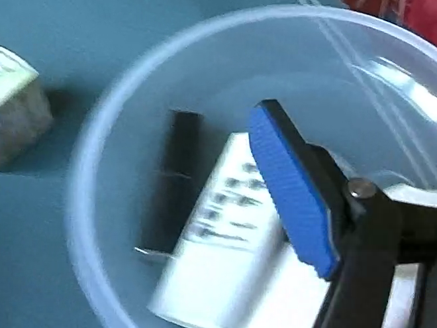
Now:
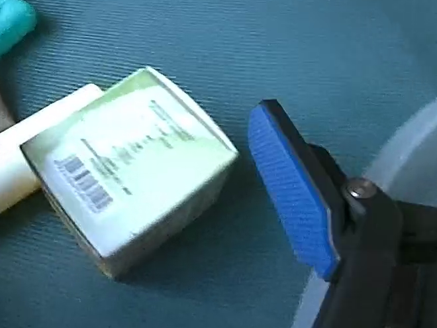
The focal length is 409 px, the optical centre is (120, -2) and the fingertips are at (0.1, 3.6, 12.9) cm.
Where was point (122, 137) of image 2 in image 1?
out of view
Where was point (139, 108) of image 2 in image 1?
out of view
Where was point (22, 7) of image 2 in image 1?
out of view
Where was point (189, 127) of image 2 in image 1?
[11, 66]
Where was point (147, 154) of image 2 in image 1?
out of view
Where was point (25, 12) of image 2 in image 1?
out of view
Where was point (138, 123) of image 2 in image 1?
out of view
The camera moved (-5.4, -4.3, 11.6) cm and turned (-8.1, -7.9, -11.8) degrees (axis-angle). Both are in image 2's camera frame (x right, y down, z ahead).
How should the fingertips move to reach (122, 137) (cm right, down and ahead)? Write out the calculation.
In image 1: out of view, so can't triangulate
Depth by eye: about 11.8 cm
Right of the camera: about 0.1 cm
Down from the camera: about 4.2 cm
From the fingertips = (right, down, depth) - fingertips = (0.1, 4.2, 11.8) - (0.1, 3.6, 12.9) = (0.0, 0.6, -1.1) cm
Between the fingers? yes
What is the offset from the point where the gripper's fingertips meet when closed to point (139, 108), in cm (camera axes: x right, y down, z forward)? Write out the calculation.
In image 1: out of view, so can't triangulate
Depth by eye: about 12.5 cm
Right of the camera = (x - centre x) * depth / focal length = (139 - 120) * 12.5 / 409 = 0.6 cm
Down from the camera = (y - centre y) * depth / focal length = (108 - (-2)) * 12.5 / 409 = 3.4 cm
From the fingertips = (right, down, depth) - fingertips = (0.6, 3.4, 12.5) - (0.1, 3.6, 12.9) = (0.5, -0.2, -0.4) cm
Between the fingers? yes
